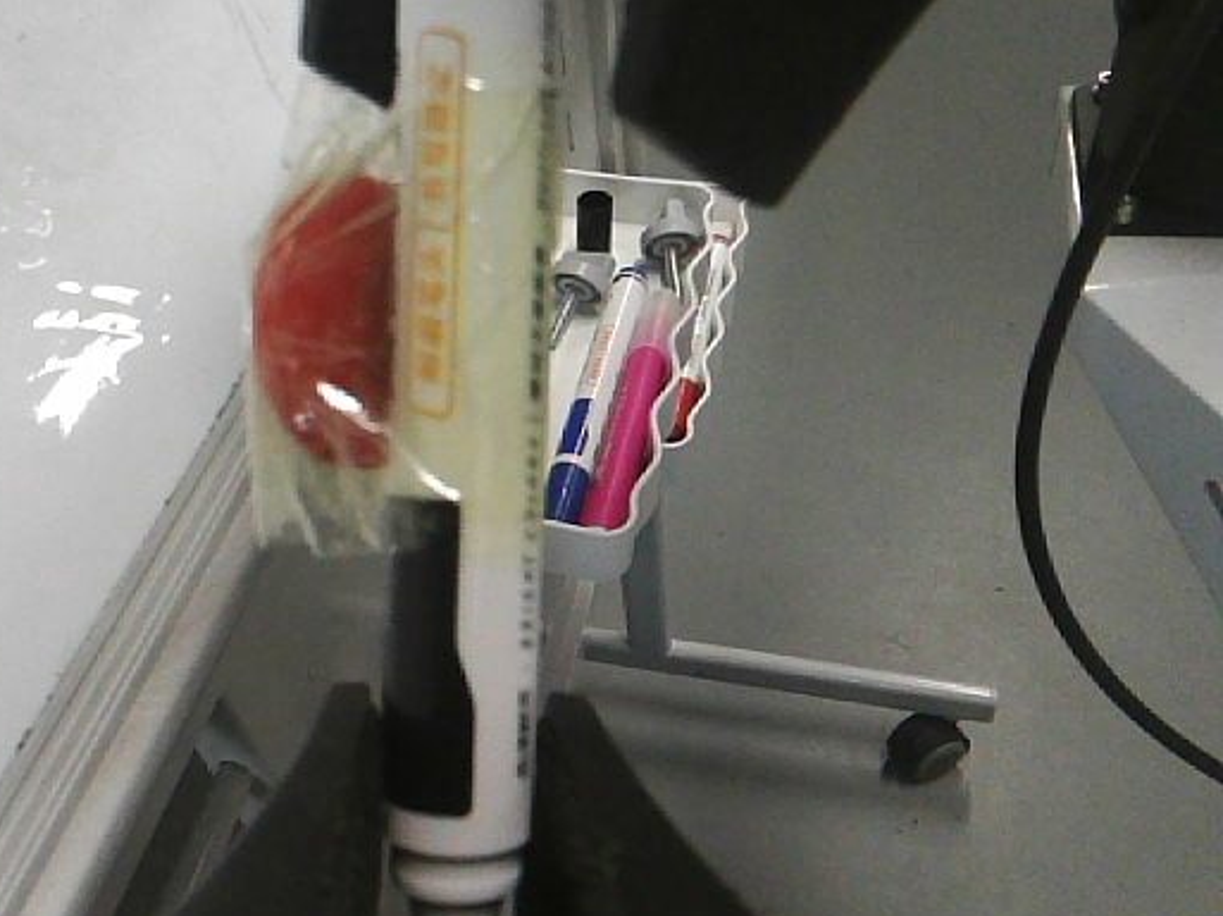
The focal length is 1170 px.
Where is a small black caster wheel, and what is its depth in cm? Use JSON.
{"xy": [926, 745], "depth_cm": 105.1}
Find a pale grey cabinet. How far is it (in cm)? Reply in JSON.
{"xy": [1157, 375], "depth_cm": 34.0}
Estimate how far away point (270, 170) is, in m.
0.255
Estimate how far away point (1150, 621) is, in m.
1.141
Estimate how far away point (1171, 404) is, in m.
0.339
